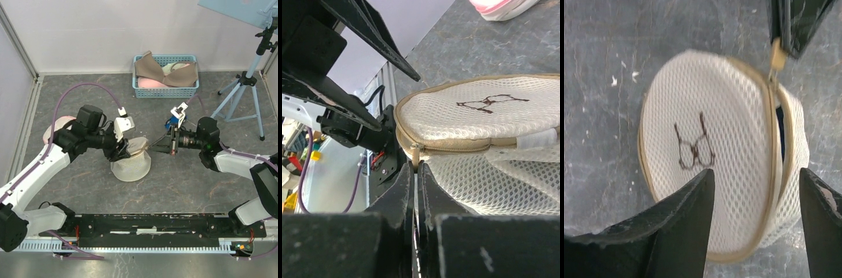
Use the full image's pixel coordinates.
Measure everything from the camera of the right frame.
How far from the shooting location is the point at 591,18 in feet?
1.155

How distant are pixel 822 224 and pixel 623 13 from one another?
34.0 centimetres

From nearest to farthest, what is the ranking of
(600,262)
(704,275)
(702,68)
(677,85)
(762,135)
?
(600,262) < (762,135) < (702,68) < (677,85) < (704,275)

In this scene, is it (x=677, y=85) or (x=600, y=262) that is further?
(x=677, y=85)

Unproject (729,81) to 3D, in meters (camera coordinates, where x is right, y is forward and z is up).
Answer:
(0.016, 0.168, 0.035)

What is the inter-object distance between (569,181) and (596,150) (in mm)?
45

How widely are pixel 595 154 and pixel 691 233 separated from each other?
0.882 ft

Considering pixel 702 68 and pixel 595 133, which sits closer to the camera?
pixel 702 68

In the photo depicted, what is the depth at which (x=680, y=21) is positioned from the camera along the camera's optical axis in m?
0.337

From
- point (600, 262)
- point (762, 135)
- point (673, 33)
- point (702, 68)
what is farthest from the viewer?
point (673, 33)

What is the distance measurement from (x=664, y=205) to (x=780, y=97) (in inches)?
3.47

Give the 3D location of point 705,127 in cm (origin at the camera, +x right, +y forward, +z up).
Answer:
(0.2, 19.5, 0.8)

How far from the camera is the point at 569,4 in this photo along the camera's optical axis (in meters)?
0.357

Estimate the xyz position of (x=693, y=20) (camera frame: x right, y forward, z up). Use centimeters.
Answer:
(-1.0, 33.5, 14.0)

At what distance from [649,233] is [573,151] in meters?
0.302

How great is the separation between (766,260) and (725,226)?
0.150 meters

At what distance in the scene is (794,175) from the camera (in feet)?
0.538

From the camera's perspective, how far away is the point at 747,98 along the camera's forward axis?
159 millimetres

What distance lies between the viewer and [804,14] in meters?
0.135

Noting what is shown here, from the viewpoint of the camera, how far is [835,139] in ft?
0.995

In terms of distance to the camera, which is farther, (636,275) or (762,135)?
(762,135)

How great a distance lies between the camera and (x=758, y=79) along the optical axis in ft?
0.504

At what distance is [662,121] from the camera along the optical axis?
0.234 meters
